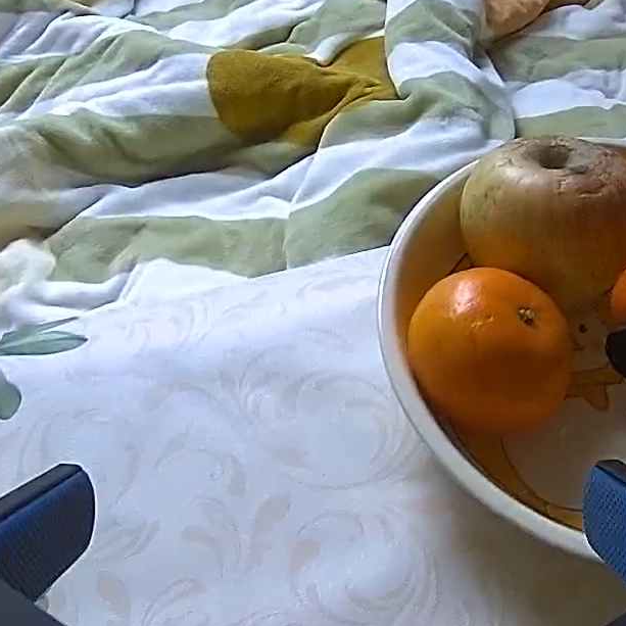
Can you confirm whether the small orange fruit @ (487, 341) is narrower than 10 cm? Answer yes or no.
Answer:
Yes
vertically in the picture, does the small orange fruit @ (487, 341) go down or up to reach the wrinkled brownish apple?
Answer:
Up
